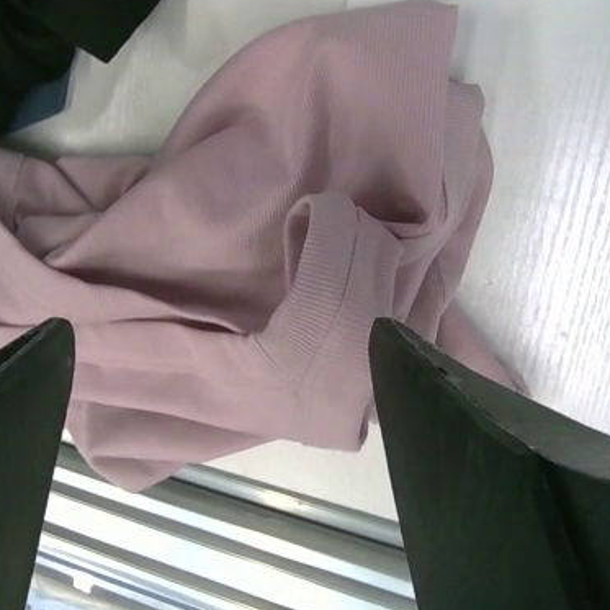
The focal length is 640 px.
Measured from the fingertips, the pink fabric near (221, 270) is 12.6 cm away.
